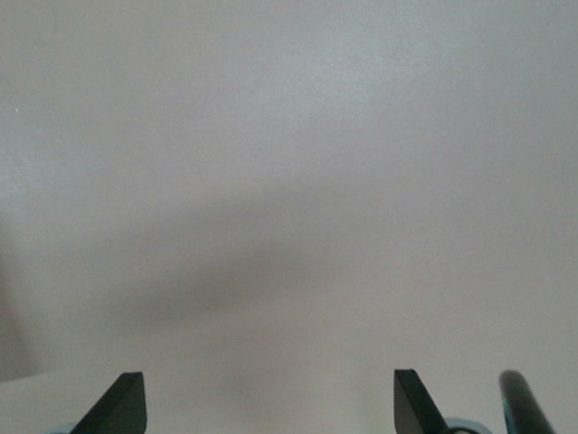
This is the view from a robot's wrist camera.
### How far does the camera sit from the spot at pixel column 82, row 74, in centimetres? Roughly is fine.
55 centimetres

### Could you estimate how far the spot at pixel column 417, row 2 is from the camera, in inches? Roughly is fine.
21 inches

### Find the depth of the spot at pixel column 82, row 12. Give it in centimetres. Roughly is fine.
54 centimetres

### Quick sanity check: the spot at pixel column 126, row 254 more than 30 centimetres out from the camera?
Yes

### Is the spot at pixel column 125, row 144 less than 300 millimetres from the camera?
No

